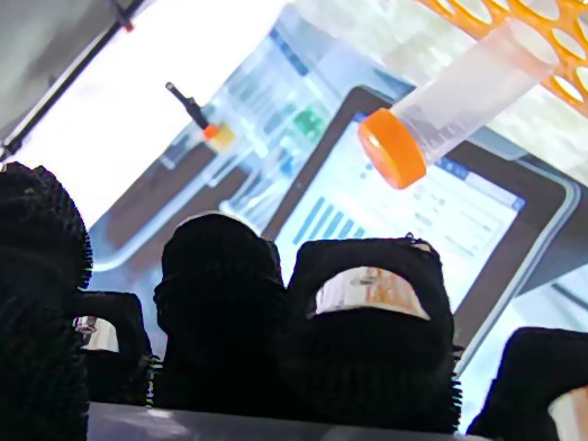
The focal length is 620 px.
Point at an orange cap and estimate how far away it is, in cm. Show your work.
Location: (390, 147)
Endpoints: (370, 115), (413, 183)
Size in pixels = √((413 - 370)² + (183 - 115)²) = 80 px
Actual size ≈ 3.3 cm
Distance = focal length × actual size / size in pixels = 620 × 3.3 / 80 = 25.6 cm
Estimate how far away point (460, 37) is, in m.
0.501
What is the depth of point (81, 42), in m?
1.470
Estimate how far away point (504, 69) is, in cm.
25.2
